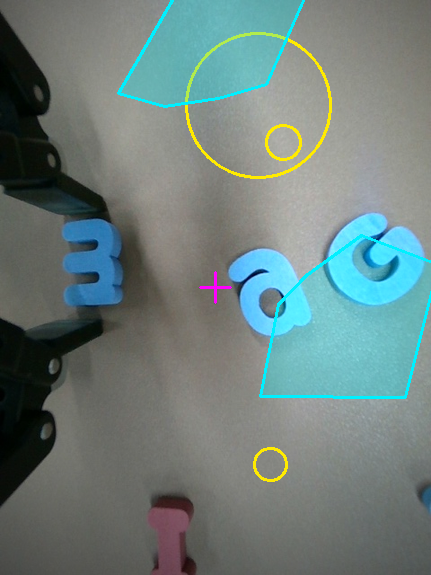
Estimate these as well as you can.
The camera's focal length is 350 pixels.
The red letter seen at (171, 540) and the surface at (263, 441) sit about 5 centimeters from each other.
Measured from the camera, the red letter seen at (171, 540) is 13 centimeters away.
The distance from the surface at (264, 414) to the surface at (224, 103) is 12 centimeters.
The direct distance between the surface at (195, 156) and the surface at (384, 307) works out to 9 centimeters.
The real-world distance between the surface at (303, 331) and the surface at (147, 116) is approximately 11 centimeters.
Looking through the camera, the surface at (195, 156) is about 14 centimeters away.
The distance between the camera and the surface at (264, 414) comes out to 13 centimeters.
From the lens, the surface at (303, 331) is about 13 centimeters away.
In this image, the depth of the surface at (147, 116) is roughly 15 centimeters.
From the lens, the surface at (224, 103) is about 14 centimeters away.
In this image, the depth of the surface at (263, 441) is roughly 13 centimeters.
